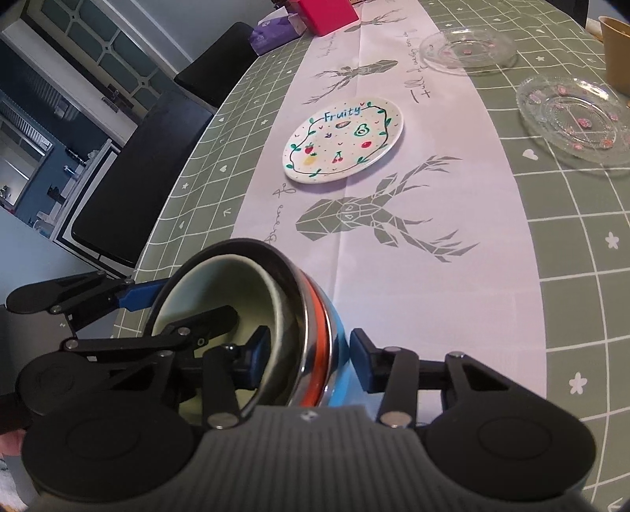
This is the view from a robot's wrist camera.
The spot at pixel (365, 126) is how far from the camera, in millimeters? About 298 millimeters.
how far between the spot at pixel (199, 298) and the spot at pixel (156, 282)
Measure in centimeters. About 5.6 centimeters.
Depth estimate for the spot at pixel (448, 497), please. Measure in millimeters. About 33 millimeters.
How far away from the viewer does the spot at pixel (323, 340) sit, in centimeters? About 11.8 centimeters.
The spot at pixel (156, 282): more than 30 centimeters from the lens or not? No.
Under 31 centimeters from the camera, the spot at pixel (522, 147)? Yes.
